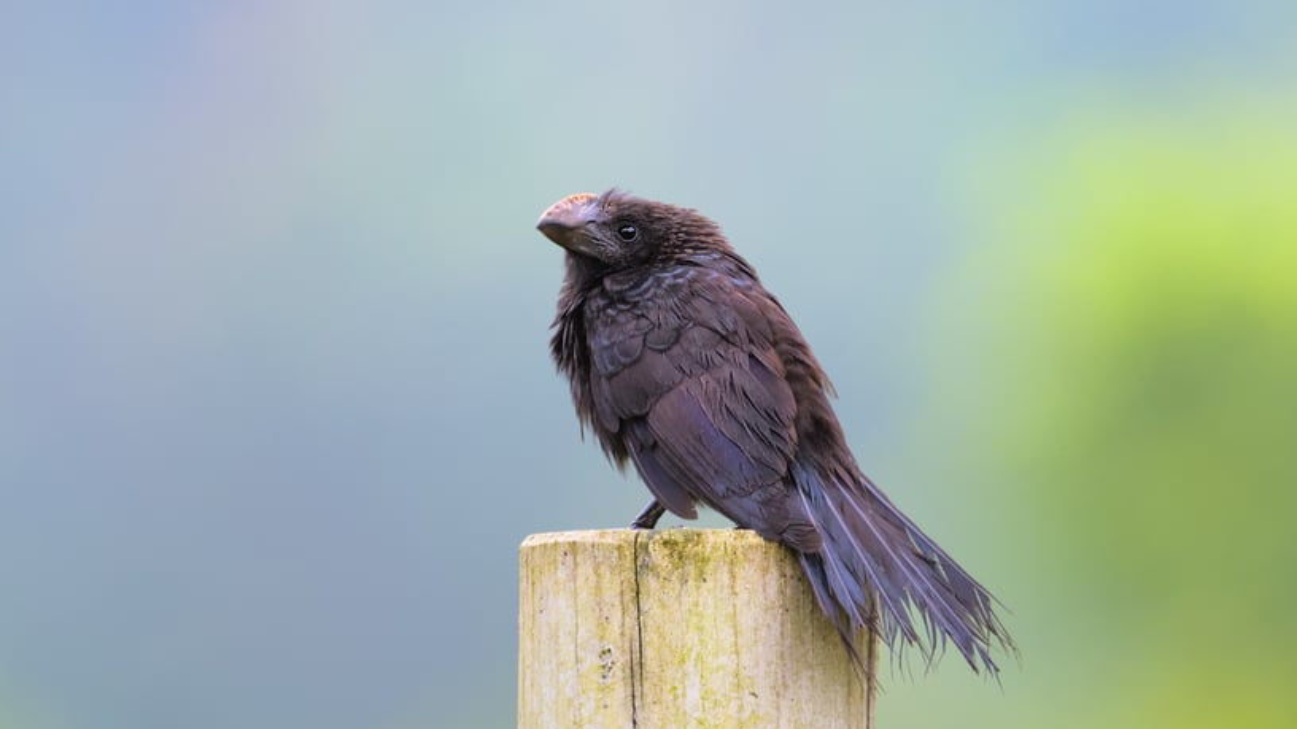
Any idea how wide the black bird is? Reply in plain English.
To fit around the black bird, the fingers should spread 10.3 centimetres.
